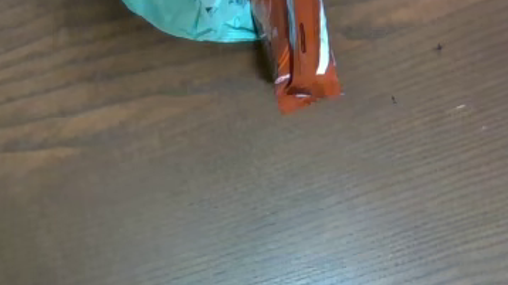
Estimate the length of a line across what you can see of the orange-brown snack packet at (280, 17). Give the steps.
True span ≈ 3.3 cm
Opposite edges: (257, 25), (321, 5)
Apparent span = √((321 - 257)² + (25 - 5)²) = 67 px
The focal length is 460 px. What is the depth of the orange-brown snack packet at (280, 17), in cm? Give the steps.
Distance = focal length × true span / apparent span = 460 × 3.3 / 67 = 22.7 cm
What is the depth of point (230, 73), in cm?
26.6
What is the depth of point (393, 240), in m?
0.267
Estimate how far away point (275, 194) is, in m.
0.269
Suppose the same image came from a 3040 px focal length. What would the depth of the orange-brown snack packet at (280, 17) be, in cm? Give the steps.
Distance = focal length × true span / apparent span = 3040 × 3.3 / 67 = 149.7 cm
